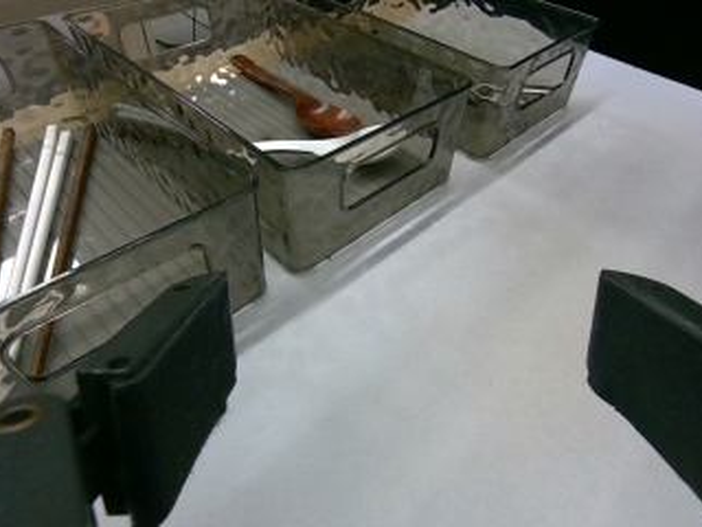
1. Quick one: depth of the surface at column 661, row 418? Use cm. Number only.
7.6
2. Say the depth of the surface at column 358, row 455. Use cm. Number only.
21.3
3. Give the 3D distance separating the surface at column 661, row 418 and the surface at column 132, row 304. Use cm. Number only.
25.5
4. Next: depth of the surface at column 132, row 304 minus depth of the surface at column 347, row 490. Use cm. Number only.
6.3
